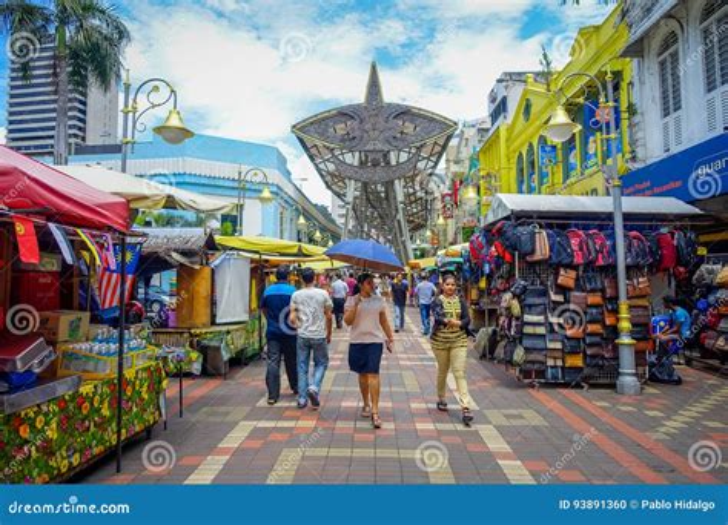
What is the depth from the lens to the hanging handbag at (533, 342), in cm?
752.3
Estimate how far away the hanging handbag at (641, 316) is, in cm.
770.3
